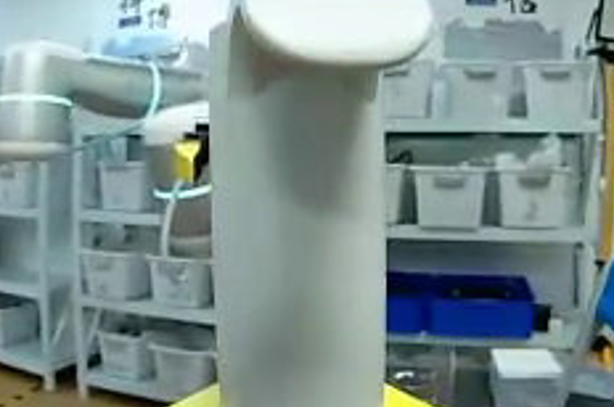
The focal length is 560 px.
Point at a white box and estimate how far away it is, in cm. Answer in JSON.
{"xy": [448, 191], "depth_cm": 203.9}
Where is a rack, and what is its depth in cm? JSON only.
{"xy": [25, 231], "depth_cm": 328.5}
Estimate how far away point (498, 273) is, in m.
2.58
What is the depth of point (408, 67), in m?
2.15
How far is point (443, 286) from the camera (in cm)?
247.4
